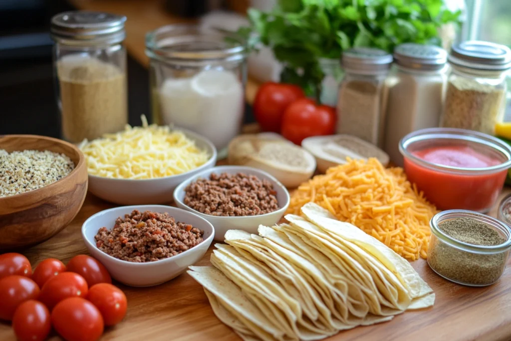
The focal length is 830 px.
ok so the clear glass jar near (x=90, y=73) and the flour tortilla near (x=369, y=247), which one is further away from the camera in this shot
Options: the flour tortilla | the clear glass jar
the clear glass jar
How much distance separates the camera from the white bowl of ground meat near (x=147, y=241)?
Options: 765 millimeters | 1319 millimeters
765 millimeters
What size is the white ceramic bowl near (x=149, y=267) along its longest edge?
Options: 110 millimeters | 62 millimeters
110 millimeters
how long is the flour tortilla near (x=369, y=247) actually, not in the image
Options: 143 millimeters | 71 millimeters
143 millimeters
